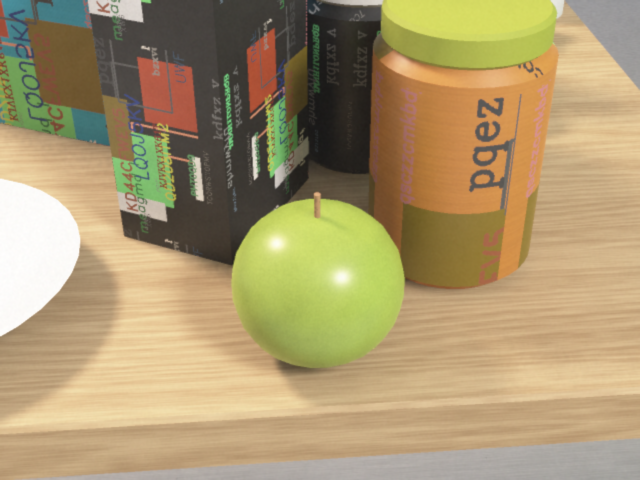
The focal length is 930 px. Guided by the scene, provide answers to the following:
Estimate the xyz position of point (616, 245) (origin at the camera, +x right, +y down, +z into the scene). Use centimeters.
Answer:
(14.5, 0.3, 45.3)

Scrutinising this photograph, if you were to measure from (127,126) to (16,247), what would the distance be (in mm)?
82

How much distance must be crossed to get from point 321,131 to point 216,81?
11.9cm

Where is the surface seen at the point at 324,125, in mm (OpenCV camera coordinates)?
(2, -61, 492)

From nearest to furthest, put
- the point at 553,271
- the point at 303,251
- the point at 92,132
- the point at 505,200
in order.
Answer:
the point at 303,251 < the point at 505,200 < the point at 553,271 < the point at 92,132

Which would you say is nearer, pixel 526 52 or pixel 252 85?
pixel 526 52

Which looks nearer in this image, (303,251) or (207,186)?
(303,251)

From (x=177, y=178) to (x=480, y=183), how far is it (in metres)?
0.138

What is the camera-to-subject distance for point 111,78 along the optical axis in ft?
1.340

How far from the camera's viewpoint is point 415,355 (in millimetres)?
388

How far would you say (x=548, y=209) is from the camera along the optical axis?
1.573 ft

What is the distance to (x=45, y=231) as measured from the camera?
437mm

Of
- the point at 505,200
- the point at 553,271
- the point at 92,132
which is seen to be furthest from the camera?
the point at 92,132

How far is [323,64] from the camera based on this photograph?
1.551 ft

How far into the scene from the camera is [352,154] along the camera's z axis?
496mm

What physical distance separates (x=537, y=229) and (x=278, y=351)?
0.171m

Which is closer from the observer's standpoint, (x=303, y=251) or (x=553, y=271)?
(x=303, y=251)

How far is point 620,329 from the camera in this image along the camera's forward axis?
1.316ft

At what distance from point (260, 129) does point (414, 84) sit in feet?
0.304

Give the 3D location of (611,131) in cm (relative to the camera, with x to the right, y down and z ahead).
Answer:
(17.3, -6.4, 54.9)

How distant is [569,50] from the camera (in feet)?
2.122

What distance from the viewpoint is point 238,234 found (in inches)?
17.24

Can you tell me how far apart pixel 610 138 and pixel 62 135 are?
1.056 feet
